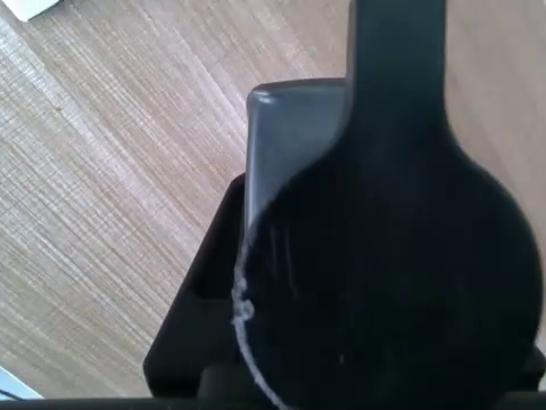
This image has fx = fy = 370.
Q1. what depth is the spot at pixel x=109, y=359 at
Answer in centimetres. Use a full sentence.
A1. The distance between the lens and the spot at pixel x=109, y=359 is 23.9cm.

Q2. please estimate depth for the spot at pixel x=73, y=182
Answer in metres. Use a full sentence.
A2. The z-distance from the camera to the spot at pixel x=73, y=182 is 0.220m.

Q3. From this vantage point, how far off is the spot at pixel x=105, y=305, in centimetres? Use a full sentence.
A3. The spot at pixel x=105, y=305 sits 23.4cm from the camera.

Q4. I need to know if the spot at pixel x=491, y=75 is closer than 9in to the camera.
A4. No

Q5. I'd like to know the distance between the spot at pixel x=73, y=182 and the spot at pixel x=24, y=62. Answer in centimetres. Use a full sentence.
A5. In the real scene, the spot at pixel x=73, y=182 and the spot at pixel x=24, y=62 are separated by 7.0cm, point to point.

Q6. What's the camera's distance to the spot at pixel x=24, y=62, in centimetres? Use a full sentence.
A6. The spot at pixel x=24, y=62 appears at a camera distance of 20.5cm.

